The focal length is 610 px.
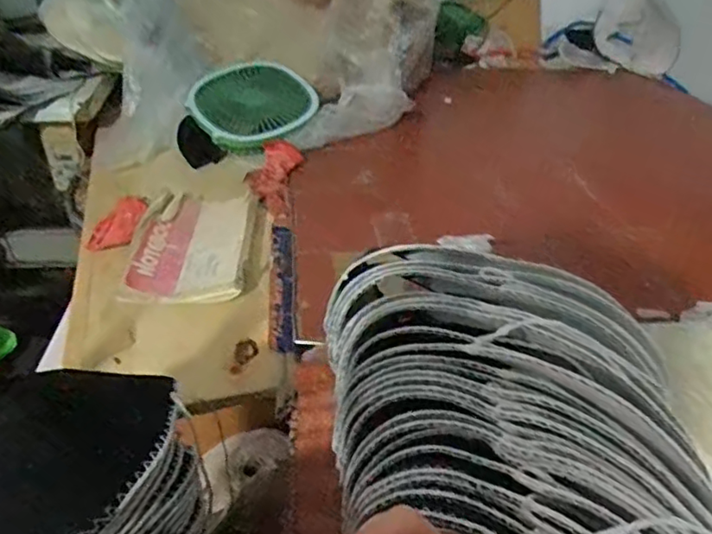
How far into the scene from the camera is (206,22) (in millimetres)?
1040

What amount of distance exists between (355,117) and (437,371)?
65.1 cm

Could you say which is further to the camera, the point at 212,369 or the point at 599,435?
the point at 212,369

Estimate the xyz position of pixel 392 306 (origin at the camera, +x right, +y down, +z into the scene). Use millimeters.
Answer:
(26, 28, 440)

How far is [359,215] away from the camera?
745 millimetres

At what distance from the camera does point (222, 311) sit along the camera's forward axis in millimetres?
669

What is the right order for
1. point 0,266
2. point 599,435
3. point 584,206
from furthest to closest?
point 0,266 > point 584,206 > point 599,435

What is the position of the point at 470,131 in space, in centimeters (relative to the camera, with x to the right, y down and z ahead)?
(18.7, -22.1, 99.5)

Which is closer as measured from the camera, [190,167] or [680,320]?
[680,320]

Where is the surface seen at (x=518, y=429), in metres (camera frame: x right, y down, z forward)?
(0.086, 0.085, 0.321)

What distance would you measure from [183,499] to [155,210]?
477 mm

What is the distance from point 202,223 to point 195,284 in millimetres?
124

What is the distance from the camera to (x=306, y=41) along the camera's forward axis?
4.077ft

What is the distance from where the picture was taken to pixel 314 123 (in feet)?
3.043

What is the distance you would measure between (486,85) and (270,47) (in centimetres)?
42.9

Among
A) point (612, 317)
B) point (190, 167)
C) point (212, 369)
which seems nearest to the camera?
point (612, 317)

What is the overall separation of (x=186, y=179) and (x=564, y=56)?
36.76 inches

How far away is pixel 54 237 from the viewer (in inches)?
60.36

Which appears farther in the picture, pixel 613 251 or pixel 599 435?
pixel 613 251

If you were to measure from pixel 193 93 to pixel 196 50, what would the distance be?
14.9 cm

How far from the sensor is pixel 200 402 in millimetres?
574

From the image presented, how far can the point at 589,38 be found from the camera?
1.363 meters

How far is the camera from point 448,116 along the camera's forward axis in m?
1.067
